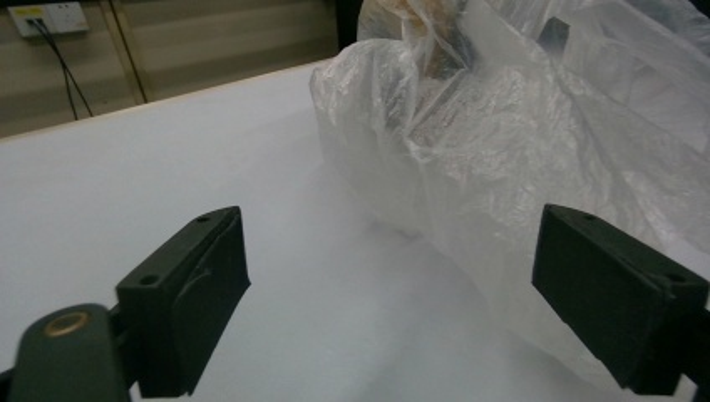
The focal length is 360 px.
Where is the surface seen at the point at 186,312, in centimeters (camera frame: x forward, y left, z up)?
(7.0, 3.3, -2.2)

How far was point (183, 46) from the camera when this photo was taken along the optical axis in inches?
56.74

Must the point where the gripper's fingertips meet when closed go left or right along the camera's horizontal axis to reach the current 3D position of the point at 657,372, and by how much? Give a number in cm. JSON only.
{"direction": "right", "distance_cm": 4.4}

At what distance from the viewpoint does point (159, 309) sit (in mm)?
64

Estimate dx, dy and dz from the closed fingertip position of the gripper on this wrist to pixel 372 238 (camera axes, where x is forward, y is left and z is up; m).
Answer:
(0.121, -0.002, -0.017)

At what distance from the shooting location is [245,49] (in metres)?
1.648

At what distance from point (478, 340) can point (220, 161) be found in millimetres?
248

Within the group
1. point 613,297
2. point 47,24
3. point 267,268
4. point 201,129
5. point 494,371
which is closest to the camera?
point 613,297

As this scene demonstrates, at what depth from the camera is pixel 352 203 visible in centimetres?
26.5

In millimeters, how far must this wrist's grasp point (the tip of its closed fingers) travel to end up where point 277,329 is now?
100

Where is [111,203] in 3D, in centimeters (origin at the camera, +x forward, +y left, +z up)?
(26.6, 18.0, -0.2)

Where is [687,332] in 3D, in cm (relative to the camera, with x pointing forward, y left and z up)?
(6.0, -5.5, -2.2)

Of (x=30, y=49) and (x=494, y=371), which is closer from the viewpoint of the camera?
(x=494, y=371)

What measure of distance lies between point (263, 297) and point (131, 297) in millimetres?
138

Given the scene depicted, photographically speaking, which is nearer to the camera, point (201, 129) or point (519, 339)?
point (519, 339)

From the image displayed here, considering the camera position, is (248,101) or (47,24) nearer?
(248,101)

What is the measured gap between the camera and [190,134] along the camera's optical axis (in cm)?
35.7

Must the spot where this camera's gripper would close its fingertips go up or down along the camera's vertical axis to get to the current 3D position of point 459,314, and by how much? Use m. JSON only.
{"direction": "down", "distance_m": 0.051}

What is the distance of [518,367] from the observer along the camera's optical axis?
0.538 ft

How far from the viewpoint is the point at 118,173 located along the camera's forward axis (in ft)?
0.984

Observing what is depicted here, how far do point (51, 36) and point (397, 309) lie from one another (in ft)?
4.772

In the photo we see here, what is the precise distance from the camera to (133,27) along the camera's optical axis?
1.288 m

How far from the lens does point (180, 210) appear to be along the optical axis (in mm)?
261

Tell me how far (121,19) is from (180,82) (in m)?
0.293

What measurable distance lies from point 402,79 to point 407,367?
0.133 metres

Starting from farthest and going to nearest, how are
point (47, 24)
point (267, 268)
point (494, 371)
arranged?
point (47, 24), point (267, 268), point (494, 371)

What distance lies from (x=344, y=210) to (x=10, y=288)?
198mm
